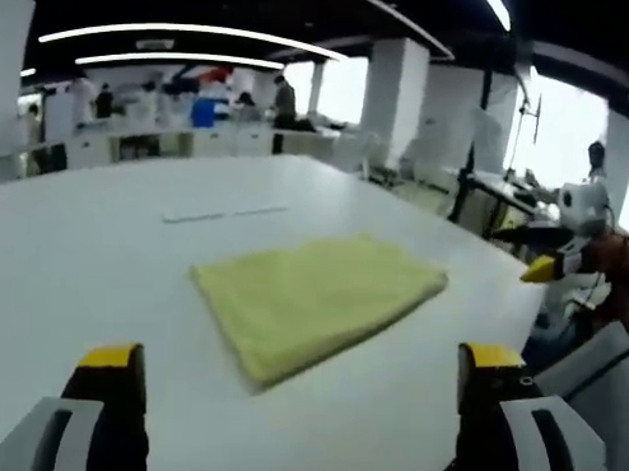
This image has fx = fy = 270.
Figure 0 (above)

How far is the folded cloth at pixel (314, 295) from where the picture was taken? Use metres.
0.37

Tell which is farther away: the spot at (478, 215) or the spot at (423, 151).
spot at (423, 151)

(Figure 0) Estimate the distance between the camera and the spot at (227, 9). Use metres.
3.10

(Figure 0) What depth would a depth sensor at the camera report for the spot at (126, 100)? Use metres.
4.44

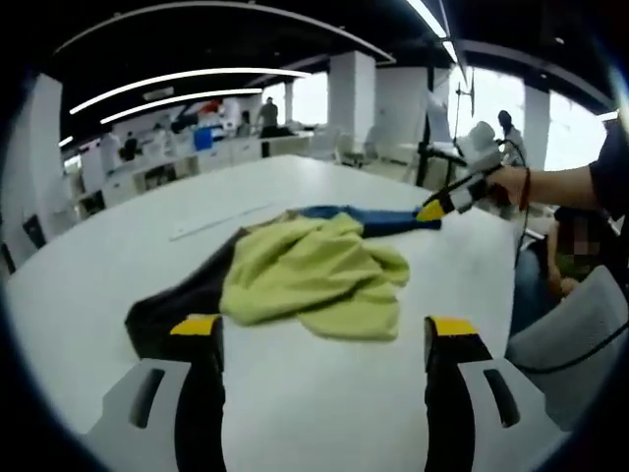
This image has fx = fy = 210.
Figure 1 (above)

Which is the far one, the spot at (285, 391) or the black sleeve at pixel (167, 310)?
black sleeve at pixel (167, 310)

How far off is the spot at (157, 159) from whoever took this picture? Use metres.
1.59

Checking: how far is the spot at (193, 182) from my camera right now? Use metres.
0.77

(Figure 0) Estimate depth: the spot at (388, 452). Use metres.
0.18

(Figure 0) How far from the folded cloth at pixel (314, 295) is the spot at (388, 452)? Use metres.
0.23

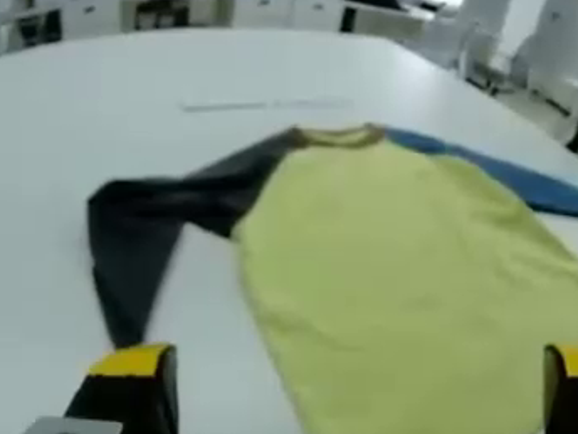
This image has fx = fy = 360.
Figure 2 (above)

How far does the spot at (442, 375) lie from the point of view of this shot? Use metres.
0.22

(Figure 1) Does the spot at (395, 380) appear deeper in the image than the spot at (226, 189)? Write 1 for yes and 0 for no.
0

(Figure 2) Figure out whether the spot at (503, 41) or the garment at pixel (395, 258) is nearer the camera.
garment at pixel (395, 258)

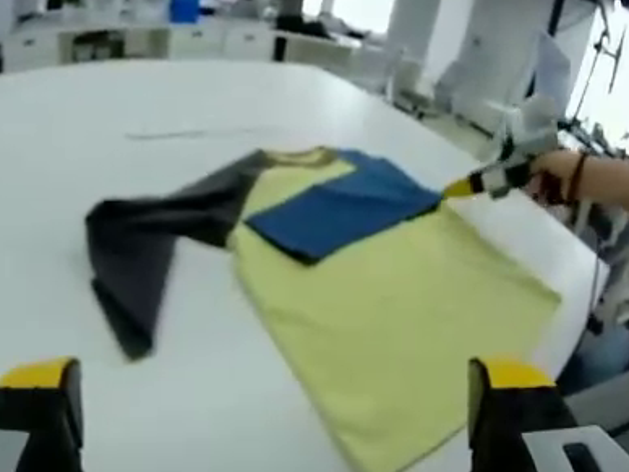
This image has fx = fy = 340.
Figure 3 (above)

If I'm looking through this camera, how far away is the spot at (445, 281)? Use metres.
0.37

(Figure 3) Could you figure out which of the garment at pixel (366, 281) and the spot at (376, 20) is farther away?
spot at (376, 20)

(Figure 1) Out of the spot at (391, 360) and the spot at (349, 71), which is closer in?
spot at (391, 360)

